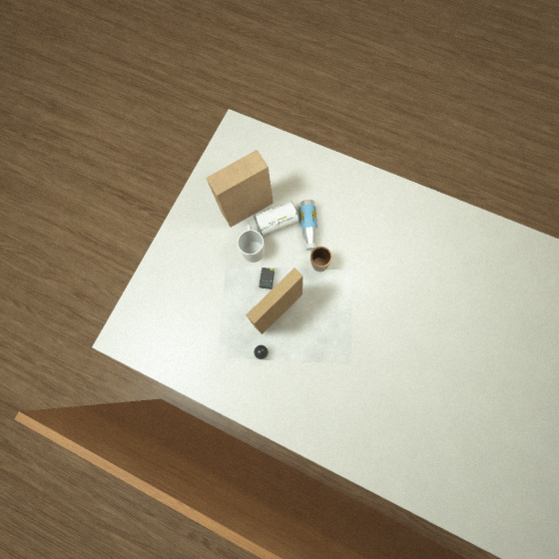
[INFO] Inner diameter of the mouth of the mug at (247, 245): 0.07m
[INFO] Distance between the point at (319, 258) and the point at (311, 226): 0.10m
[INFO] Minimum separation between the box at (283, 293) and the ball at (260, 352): 0.03m
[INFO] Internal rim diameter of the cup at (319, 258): 0.05m
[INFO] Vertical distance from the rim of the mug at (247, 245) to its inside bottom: 0.08m
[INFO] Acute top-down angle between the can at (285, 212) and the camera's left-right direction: 21 deg
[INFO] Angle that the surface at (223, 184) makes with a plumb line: 89 deg
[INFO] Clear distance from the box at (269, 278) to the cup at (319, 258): 0.11m
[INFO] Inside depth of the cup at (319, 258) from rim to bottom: 0.07m
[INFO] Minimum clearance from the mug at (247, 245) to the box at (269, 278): 0.03m
